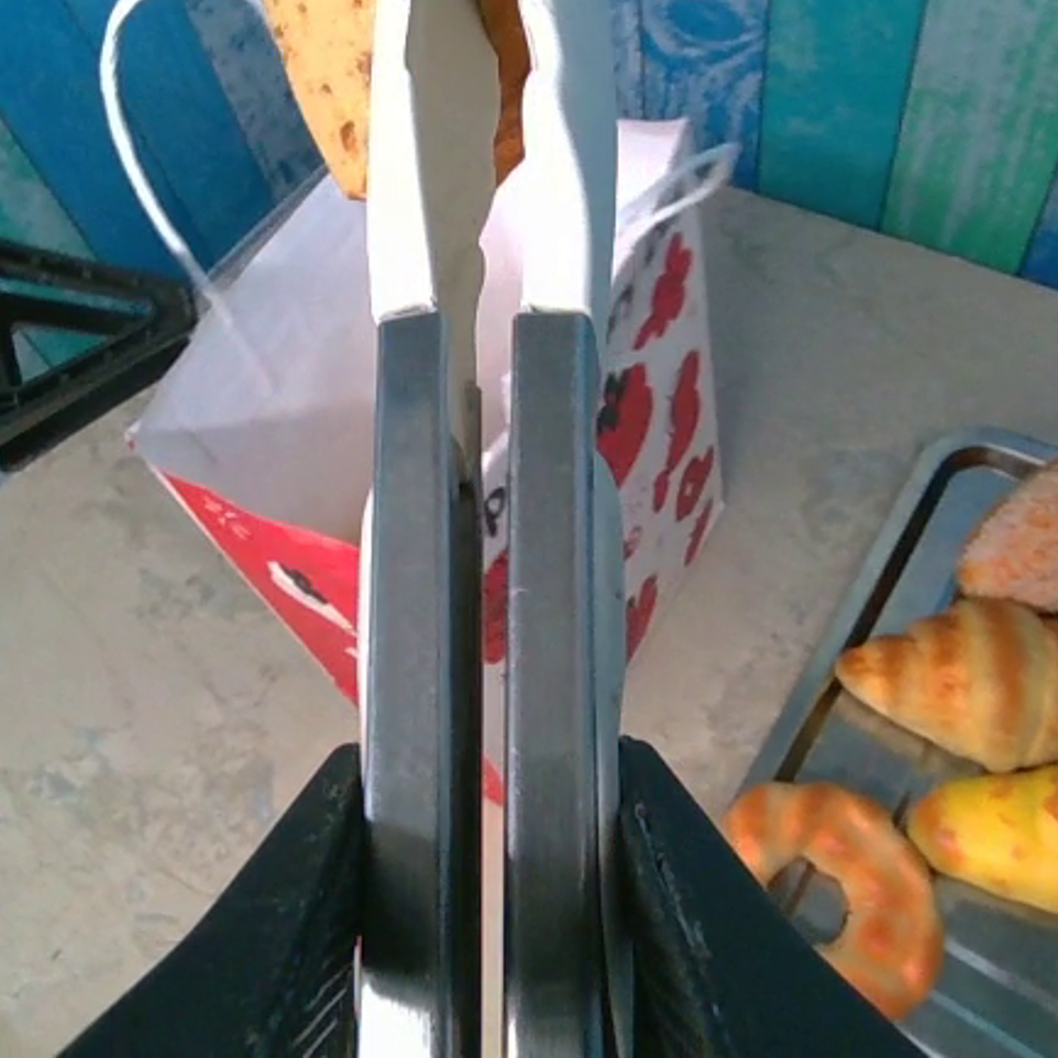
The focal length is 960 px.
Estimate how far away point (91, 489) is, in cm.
66.2
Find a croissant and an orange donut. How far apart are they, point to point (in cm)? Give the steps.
Croissant: pixel (993, 680), depth: about 42.3 cm
Orange donut: pixel (888, 949), depth: about 39.6 cm
Difference across the image: about 12.1 cm
Depth difference = 42.3 - 39.6 = 2.7 cm
Total distance = sqrt(difference across the image^2 + depth difference^2) = sqrt(12.1^2 + 2.7^2) = 12.4 cm
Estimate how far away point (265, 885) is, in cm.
6.6
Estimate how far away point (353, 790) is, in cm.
8.1
